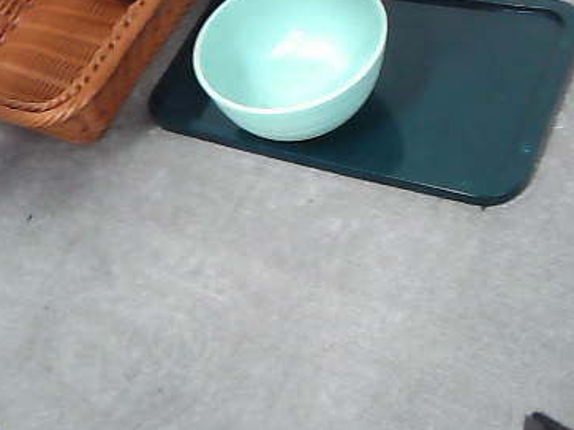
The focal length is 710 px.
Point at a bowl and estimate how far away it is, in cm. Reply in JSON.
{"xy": [291, 52], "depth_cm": 49.2}
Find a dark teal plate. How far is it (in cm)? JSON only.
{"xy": [468, 94], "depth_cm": 45.3}
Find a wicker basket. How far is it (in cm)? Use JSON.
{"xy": [24, 33], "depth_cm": 58.3}
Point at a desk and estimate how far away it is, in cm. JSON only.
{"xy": [294, 364], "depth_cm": 39.3}
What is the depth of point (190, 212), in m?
0.464
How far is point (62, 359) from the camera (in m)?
0.430
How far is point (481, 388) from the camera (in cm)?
36.4
